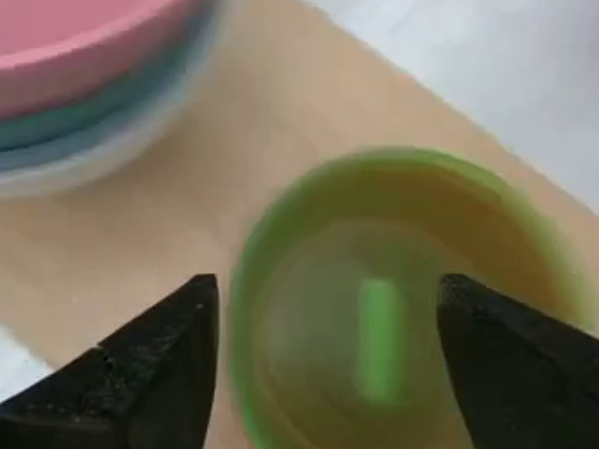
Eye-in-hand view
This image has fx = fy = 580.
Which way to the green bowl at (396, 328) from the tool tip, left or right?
Right
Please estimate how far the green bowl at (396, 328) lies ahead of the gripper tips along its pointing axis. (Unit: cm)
9.4 cm
